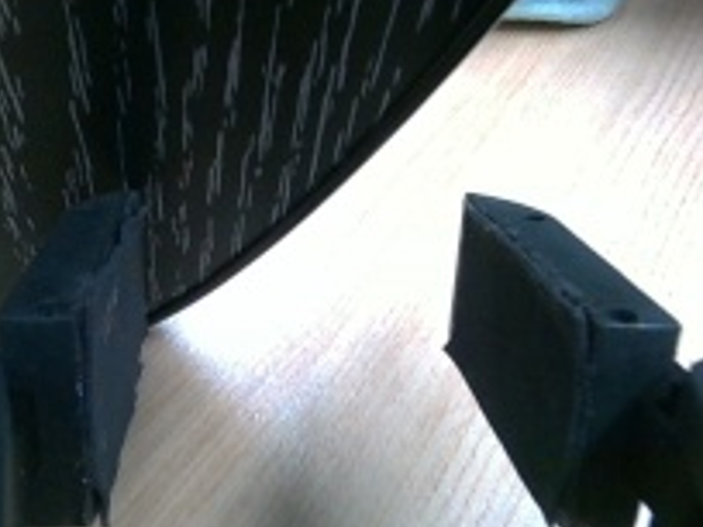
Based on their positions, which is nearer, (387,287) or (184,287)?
(184,287)

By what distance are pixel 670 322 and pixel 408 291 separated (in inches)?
3.40

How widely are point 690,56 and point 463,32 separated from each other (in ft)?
0.567

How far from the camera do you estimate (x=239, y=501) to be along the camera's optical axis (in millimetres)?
126

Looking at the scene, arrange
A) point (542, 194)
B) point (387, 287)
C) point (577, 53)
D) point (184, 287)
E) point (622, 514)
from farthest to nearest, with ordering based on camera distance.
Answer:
point (577, 53), point (542, 194), point (387, 287), point (184, 287), point (622, 514)

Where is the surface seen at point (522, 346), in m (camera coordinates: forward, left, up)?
(0.086, -0.018, -0.009)

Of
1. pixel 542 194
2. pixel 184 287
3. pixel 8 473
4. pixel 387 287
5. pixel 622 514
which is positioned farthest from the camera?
pixel 542 194

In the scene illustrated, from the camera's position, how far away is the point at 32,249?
102 millimetres

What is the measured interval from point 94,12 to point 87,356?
0.142ft

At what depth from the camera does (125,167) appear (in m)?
0.097

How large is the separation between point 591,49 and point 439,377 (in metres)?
0.124

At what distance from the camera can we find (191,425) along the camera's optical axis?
0.134 m

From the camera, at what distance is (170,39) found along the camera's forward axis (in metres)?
0.089

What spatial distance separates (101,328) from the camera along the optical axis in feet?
0.236

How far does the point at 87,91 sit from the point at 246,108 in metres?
0.021

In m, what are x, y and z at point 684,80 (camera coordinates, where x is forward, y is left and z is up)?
(0.219, -0.090, 0.051)

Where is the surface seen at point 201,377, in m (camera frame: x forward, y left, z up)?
(0.140, 0.028, -0.021)

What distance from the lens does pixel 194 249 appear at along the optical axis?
11.3cm

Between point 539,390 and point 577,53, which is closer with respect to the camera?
point 539,390

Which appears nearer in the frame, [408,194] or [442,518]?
[442,518]

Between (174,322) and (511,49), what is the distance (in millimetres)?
131

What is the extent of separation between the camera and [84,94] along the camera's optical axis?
0.094 meters

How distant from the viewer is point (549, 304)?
8.0 cm
